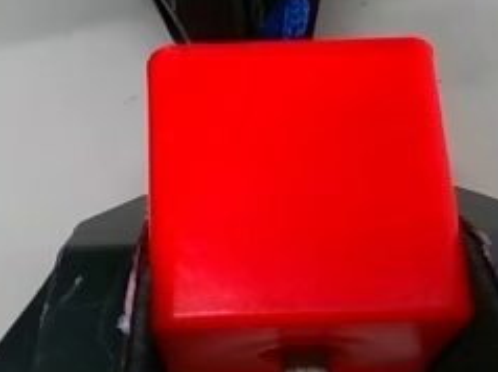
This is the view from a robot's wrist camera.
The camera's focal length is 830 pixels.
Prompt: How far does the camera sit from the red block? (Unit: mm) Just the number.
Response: 77

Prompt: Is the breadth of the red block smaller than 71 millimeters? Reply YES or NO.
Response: YES.

